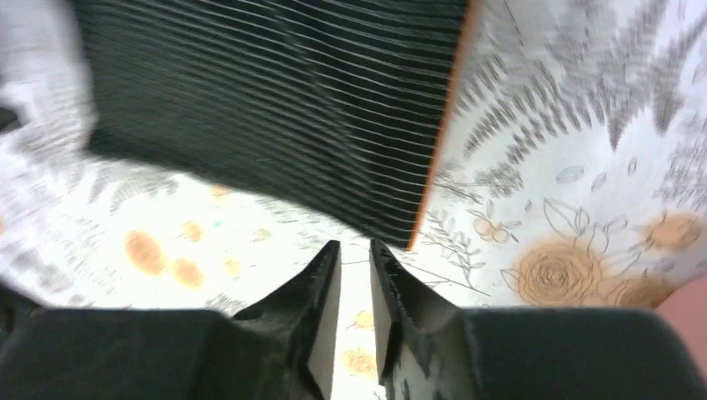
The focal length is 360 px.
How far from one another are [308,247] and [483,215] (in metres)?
0.11

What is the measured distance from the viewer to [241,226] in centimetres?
24.7

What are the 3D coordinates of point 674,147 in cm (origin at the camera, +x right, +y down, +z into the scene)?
(14.5, -2.6, 16.3)

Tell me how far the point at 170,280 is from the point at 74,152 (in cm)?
12.1

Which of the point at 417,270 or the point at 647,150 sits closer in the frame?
the point at 647,150

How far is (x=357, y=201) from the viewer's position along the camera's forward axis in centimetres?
20.6

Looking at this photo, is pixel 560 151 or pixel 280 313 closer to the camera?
pixel 280 313

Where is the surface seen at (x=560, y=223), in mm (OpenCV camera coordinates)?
(106, 10, 187)

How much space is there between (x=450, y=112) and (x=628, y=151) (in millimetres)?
85

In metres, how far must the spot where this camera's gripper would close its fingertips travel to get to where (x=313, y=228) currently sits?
0.09

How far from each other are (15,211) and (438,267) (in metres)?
0.36

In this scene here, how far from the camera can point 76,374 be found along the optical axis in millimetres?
31

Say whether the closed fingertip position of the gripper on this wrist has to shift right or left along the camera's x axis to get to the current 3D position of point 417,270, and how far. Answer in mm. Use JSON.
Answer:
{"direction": "right", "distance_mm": 37}

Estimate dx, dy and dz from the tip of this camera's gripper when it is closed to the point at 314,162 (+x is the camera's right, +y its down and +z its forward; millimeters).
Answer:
(-24, -43, 59)

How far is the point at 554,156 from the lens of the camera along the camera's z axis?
0.584 ft

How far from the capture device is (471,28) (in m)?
0.17

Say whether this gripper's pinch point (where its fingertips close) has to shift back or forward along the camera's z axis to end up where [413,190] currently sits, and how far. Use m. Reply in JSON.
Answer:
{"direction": "forward", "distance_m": 0.044}

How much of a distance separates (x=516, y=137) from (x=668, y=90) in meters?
0.06

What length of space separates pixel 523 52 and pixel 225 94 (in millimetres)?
163

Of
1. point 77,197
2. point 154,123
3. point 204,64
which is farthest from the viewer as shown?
point 77,197

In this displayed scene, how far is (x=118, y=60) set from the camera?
0.23 meters

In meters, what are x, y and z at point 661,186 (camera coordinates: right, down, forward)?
(0.144, -0.008, 0.169)

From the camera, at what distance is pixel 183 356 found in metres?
0.03

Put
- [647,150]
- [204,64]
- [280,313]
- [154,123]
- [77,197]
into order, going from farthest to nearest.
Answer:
[77,197] → [154,123] → [204,64] → [647,150] → [280,313]

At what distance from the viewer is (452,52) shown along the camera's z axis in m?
0.17

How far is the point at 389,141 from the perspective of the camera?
0.19m

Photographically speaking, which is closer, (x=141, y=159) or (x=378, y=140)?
(x=378, y=140)
